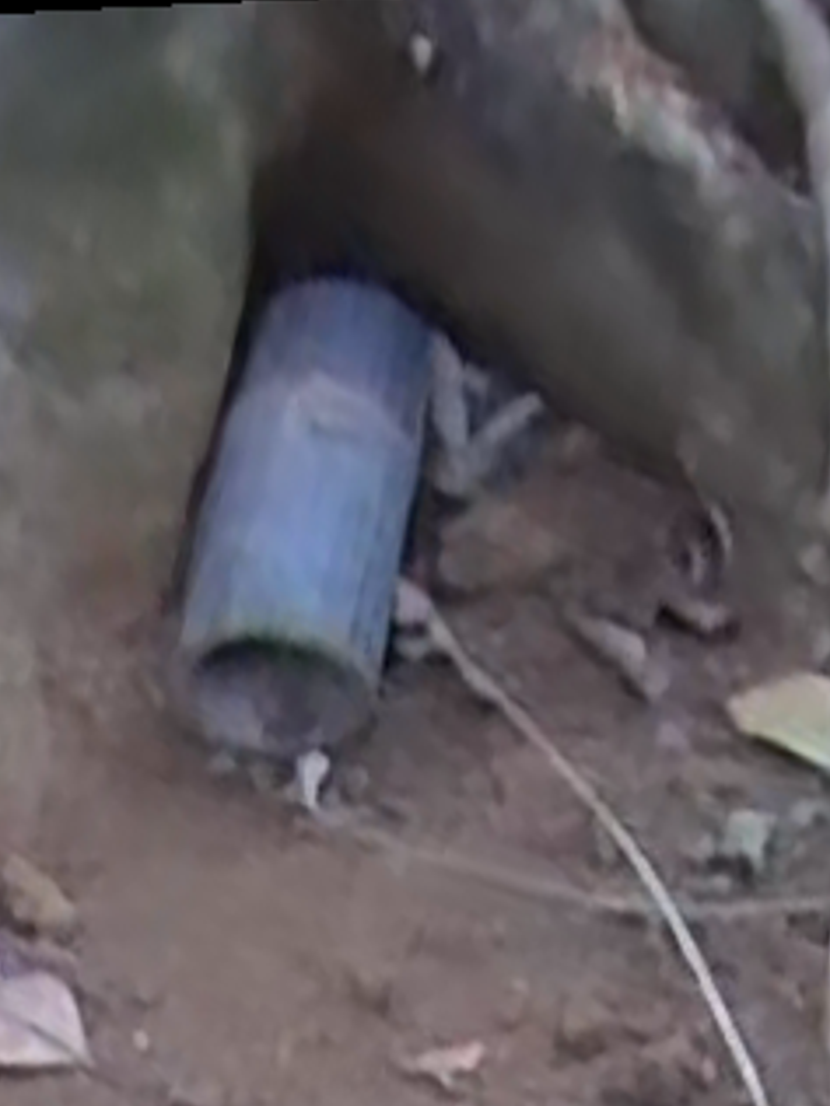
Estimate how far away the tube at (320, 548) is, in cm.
109.9
